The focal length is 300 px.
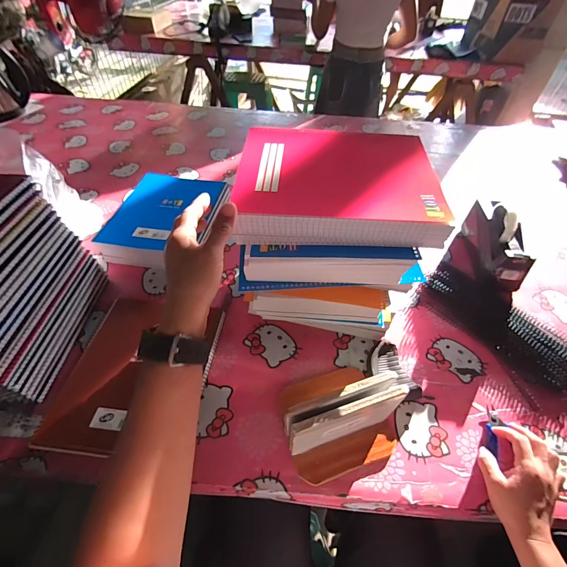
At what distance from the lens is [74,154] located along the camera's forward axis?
93.9 centimetres

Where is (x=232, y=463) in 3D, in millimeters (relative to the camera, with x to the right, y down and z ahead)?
(-69, 250, 420)

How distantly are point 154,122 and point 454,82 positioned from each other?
1.822m

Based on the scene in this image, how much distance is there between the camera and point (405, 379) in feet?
1.533

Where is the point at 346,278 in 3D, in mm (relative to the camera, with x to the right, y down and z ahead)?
(84, -6, 394)

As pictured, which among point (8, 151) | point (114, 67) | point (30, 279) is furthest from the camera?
point (114, 67)

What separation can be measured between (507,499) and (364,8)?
5.838ft

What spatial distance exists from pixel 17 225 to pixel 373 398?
1.698 ft

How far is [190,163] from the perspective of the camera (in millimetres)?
932

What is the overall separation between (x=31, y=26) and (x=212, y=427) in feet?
6.330

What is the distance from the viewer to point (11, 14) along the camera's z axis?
135.8cm

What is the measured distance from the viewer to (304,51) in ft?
5.679

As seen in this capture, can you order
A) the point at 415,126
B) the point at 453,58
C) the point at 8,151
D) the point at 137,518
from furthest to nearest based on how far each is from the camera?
the point at 453,58
the point at 415,126
the point at 8,151
the point at 137,518

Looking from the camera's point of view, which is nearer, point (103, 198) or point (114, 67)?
point (103, 198)

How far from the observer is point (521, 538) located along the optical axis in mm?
330

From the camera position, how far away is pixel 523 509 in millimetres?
341

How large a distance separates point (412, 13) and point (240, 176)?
161.4cm

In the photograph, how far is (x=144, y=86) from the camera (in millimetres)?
2273

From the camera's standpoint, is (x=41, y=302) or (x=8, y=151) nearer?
(x=41, y=302)

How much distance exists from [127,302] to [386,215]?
0.477 m

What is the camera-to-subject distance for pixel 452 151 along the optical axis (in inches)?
41.29

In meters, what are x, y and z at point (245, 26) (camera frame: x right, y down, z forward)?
(-0.234, -1.646, 2.002)

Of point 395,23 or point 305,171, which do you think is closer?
point 305,171
